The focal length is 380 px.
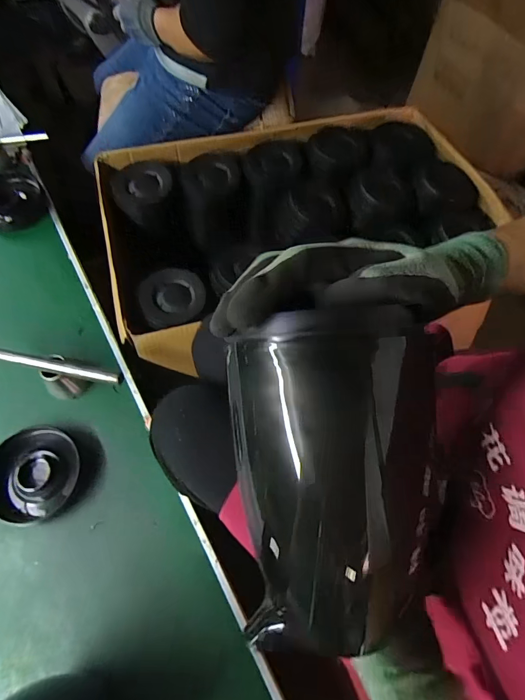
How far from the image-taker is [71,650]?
423mm

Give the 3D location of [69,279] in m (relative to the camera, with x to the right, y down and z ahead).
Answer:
(-0.331, -0.121, 0.641)

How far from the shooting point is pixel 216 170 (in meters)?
0.738

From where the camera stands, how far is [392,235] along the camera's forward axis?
0.788 metres

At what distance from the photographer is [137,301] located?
0.629m

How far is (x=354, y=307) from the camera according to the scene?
203mm

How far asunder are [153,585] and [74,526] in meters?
0.127

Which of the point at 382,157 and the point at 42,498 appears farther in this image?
the point at 382,157

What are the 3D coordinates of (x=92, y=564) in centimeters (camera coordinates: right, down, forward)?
(-21.2, 26.6, 46.3)

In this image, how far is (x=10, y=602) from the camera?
446 mm

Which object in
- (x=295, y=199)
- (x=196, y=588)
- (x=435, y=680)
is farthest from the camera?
(x=295, y=199)

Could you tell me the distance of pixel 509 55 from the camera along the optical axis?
4.428 ft

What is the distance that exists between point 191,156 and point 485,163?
4.379 ft

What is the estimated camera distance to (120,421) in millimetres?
544

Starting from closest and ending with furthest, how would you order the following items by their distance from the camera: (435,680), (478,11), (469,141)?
1. (435,680)
2. (478,11)
3. (469,141)

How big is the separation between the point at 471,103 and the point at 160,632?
1.836 metres

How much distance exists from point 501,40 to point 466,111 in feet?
0.697

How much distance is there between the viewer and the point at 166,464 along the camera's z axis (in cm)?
46.9

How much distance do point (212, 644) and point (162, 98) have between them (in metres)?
0.994

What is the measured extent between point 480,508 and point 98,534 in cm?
43.7

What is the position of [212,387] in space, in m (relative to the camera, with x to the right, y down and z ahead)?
(-0.069, 0.050, 0.514)

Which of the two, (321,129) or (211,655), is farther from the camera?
(321,129)
